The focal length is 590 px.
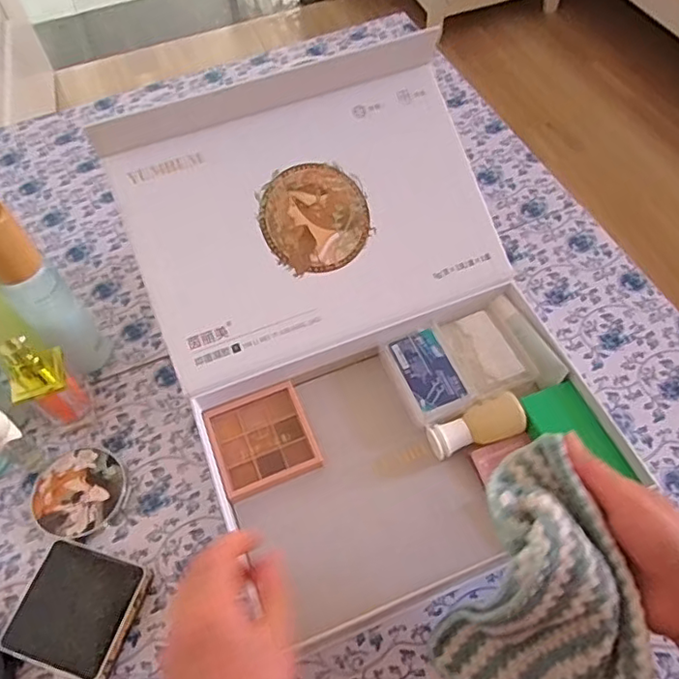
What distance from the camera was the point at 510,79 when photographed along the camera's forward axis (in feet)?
5.626

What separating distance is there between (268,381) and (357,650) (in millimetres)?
208

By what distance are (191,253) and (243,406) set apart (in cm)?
12.9

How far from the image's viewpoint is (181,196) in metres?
0.471

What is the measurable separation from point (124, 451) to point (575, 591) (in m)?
0.346

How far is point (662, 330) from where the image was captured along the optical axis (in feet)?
1.694

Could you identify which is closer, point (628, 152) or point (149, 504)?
point (149, 504)

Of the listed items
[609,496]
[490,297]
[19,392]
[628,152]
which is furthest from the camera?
[628,152]

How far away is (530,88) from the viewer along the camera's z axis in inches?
66.14

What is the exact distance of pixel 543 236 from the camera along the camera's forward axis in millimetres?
581

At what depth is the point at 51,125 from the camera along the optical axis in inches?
28.18

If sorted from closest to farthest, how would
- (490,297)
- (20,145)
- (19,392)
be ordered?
(19,392)
(490,297)
(20,145)

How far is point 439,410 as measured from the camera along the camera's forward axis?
453mm

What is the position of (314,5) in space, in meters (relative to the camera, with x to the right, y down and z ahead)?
(-0.088, -1.200, 2.116)

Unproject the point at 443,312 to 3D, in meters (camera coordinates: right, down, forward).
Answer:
(0.086, -0.022, 0.490)

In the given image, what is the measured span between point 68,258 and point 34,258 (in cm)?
18.4

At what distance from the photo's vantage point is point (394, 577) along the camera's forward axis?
42.0cm

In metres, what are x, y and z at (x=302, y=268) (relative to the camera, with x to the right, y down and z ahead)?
(-0.030, -0.057, 0.475)

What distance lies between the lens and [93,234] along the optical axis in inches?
24.01

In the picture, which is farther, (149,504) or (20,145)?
(20,145)

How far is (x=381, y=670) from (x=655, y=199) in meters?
1.448

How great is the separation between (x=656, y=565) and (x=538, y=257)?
32.5 centimetres

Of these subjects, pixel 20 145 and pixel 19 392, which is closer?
pixel 19 392
